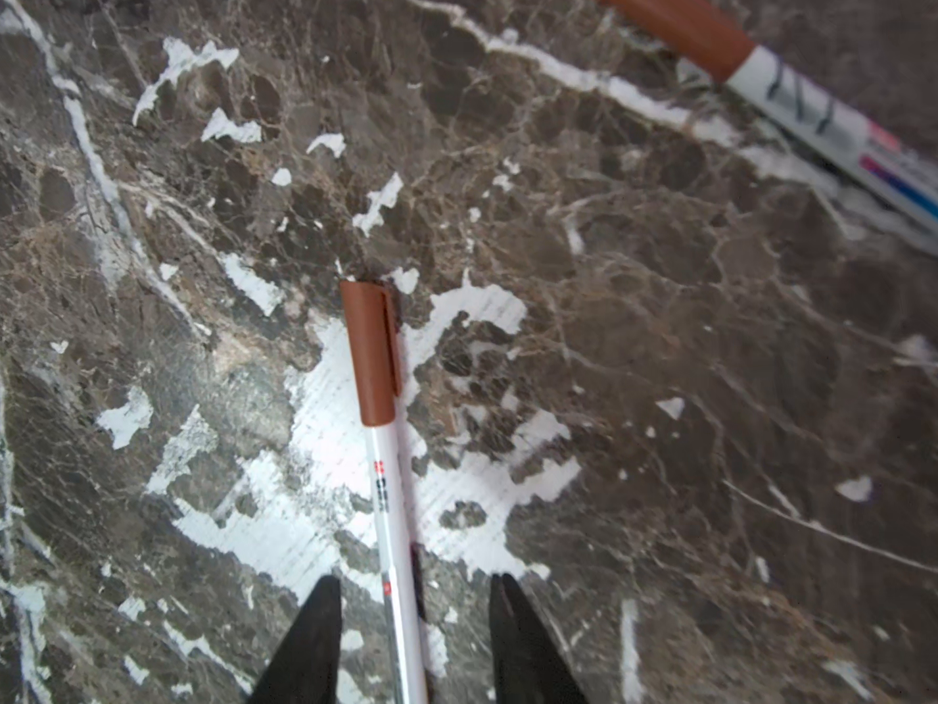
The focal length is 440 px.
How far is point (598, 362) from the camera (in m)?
0.133
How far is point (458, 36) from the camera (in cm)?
13.4
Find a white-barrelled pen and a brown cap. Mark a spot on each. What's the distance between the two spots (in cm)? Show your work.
White-barrelled pen: at (390, 502), depth ≈ 13.5 cm
Brown cap: at (371, 352), depth ≈ 13.4 cm
Gap in the image plane ≈ 4.3 cm
Depth gap = 13.5 − 13.4 = 0.1 cm
Total distance = √(gap in the image plane² + depth gap²) = √(4.3² + 0.1²) = 4.3 cm
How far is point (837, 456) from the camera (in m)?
0.124
